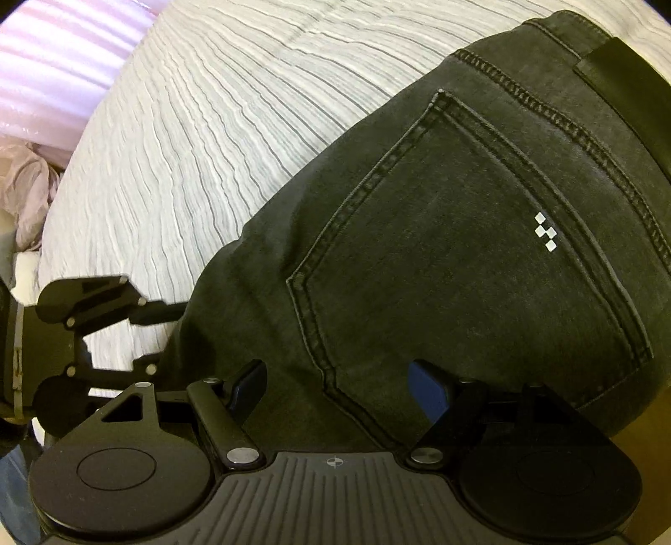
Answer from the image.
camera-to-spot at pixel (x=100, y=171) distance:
502 mm
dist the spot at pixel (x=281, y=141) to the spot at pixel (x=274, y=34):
167 mm
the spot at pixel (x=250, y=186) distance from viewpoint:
227 mm
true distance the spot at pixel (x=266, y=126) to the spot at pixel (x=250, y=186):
55 mm
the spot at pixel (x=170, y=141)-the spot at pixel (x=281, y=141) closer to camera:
The spot at pixel (x=281, y=141)
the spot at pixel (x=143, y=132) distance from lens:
393 mm
